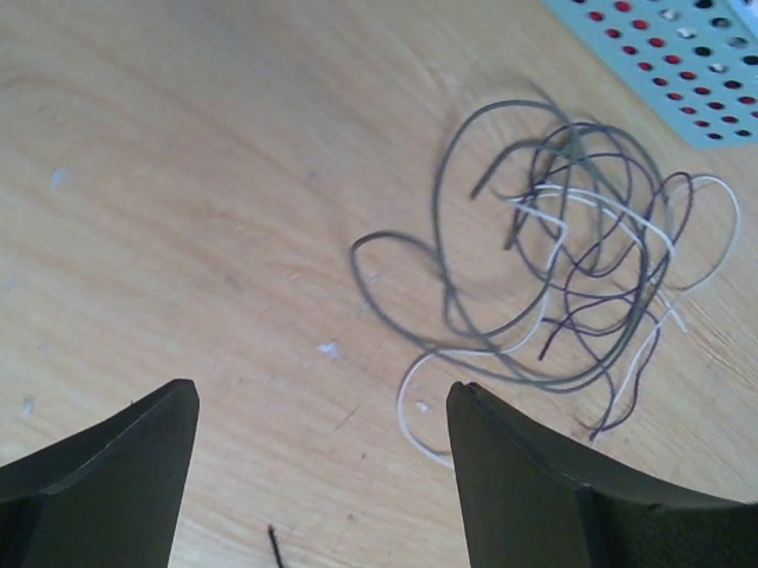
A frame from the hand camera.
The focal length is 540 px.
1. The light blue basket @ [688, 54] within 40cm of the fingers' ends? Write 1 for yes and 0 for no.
1
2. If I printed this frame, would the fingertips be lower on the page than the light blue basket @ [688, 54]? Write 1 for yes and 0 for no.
1
